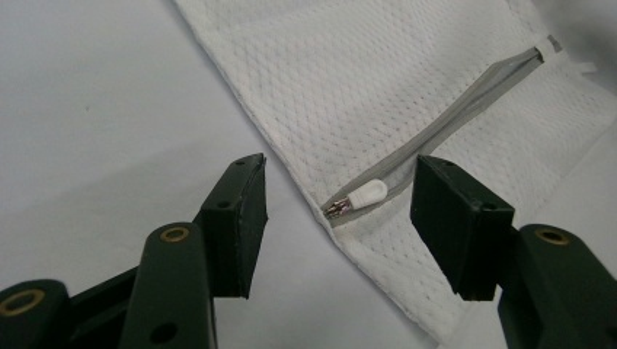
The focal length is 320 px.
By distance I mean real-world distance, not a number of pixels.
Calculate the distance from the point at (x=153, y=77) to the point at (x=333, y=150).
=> roughly 94 mm
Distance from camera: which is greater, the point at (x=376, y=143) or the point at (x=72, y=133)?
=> The point at (x=376, y=143), I'd say.
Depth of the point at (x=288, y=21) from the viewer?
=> 186 mm from the camera.
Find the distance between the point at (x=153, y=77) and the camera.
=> Maybe 148 mm.
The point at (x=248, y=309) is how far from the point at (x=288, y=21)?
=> roughly 157 mm
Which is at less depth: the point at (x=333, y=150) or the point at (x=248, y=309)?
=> the point at (x=248, y=309)
